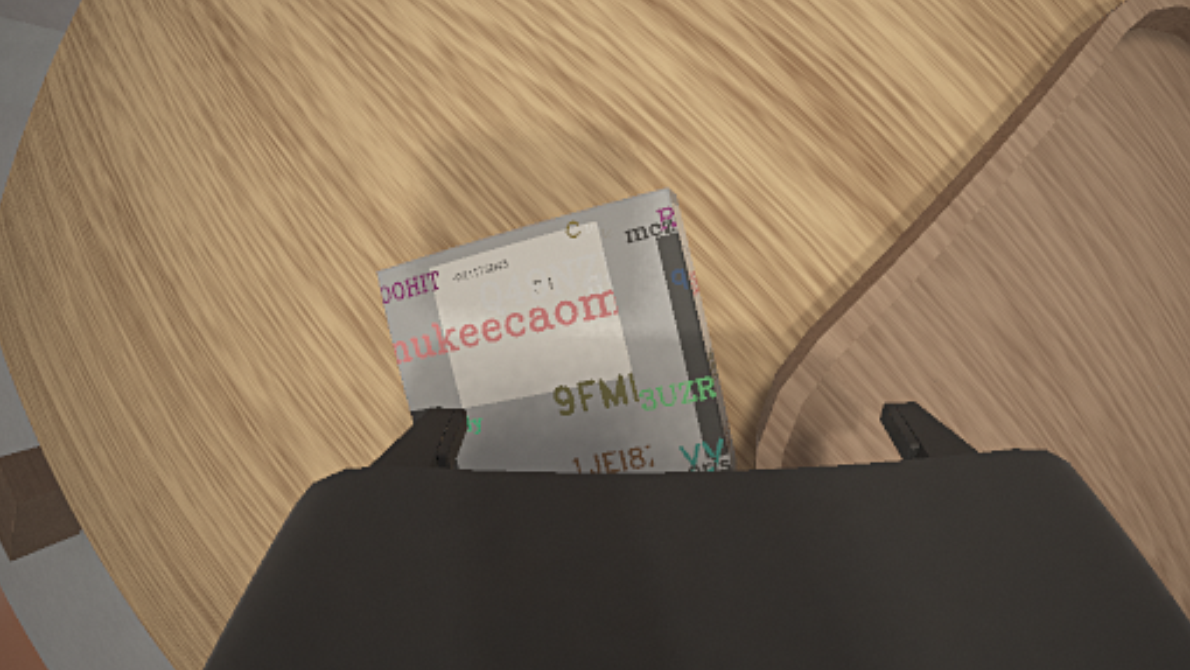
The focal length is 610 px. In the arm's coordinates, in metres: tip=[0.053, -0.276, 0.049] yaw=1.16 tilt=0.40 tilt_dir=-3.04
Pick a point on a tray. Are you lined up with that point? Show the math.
Tray: at (1137, 323)
Spot straight below the gripper: (704, 366)
Error right in the picture ~ 0.154 m
Error up in the picture ~ 0.012 m
Picture right, in the arm's axes = (cos(yaw), sin(yaw)) = (cos(1.16), sin(1.16)) = (0.399, 0.917)
Picture up, in the arm's axes = (-sin(yaw), cos(yaw)) = (-0.917, 0.399)
Move = error right * picture right + error up * picture up = 0.154 * (0.399, 0.917) + 0.012 * (-0.917, 0.399) = (0.050, 0.146) m
New position = tip + move = (0.053, -0.276) + (0.050, 0.146) = (0.103, -0.130) m
Distance to move = sqrt(0.050**2 + 0.146**2) = 0.154 m
Lined up (within 0.02 m)? 0.154 >= 0.02, so no
